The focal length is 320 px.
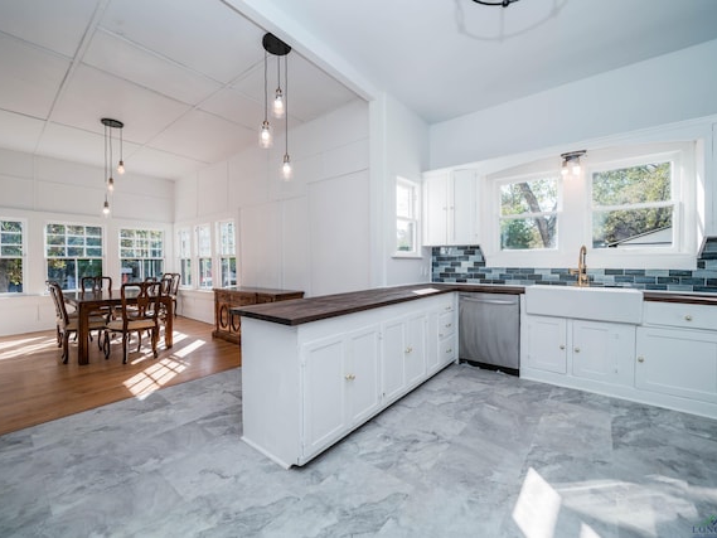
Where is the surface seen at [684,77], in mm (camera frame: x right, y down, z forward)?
(2977, -1752, 3030)

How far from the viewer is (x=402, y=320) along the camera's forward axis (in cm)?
277

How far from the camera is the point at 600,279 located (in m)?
3.38

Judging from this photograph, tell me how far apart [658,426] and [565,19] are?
126 inches

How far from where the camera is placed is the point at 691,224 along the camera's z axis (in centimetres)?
300

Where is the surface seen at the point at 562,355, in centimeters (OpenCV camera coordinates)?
(197, 84, 316)

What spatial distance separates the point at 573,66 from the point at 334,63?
7.79 ft

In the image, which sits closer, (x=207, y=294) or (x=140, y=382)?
(x=140, y=382)

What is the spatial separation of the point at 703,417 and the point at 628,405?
444 mm

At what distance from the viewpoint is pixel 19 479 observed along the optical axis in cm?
176

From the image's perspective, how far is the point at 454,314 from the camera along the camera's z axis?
3766 millimetres

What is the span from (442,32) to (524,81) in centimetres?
130

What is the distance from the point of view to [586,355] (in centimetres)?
304

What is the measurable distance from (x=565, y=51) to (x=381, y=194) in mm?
2104

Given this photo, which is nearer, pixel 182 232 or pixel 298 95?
pixel 298 95

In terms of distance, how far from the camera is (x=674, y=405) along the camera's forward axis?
2.67 meters

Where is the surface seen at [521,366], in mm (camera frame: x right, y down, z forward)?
(1682, 1012, 3377)

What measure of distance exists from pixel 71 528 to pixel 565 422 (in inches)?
121

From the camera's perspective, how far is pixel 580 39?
2.85m

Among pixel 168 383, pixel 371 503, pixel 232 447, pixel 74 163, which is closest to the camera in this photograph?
pixel 371 503

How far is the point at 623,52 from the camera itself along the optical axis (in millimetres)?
3031

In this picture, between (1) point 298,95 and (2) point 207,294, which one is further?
(2) point 207,294

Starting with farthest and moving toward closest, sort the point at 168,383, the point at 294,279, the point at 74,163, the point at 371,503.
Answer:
the point at 74,163 > the point at 294,279 > the point at 168,383 > the point at 371,503
